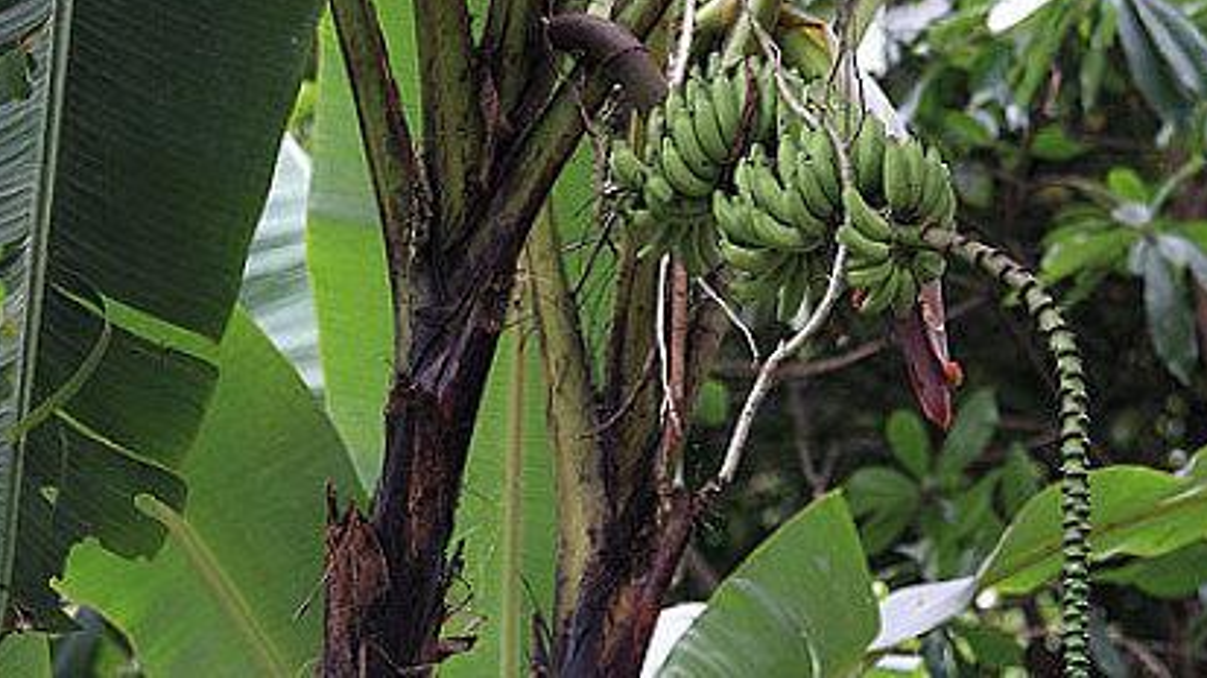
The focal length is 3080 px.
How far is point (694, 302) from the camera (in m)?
4.08
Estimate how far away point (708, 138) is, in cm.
352.8
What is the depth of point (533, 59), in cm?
389.8
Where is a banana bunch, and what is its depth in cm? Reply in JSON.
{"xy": [691, 162], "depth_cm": 353.8}
